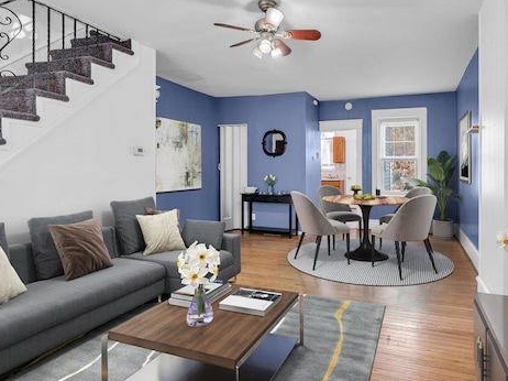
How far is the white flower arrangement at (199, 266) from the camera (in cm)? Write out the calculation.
Edges: (196, 241), (196, 286)
Physical size ~ 23.6 cm
Apparent size = 286 - 241 = 45 px
Focal length ~ 340 px
Depth = focal length * physical size / apparent size = 340 * 23.6 / 45 = 178.3 cm
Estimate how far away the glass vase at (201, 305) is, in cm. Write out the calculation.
Edges: (199, 284), (199, 326)
Physical size ~ 22.9 cm
Apparent size = 326 - 284 = 42 px
Depth = focal length * physical size / apparent size = 340 * 22.9 / 42 = 185.4 cm
